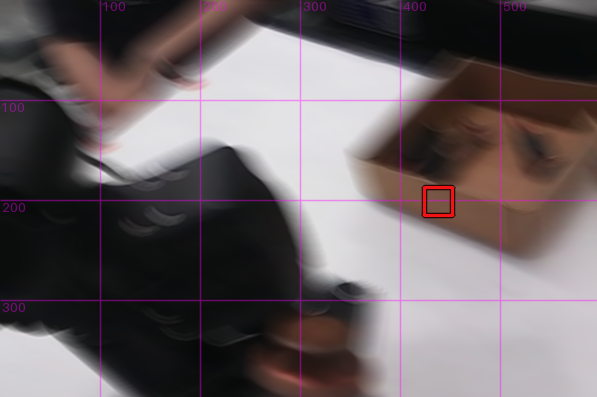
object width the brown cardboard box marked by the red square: 6.0 inches
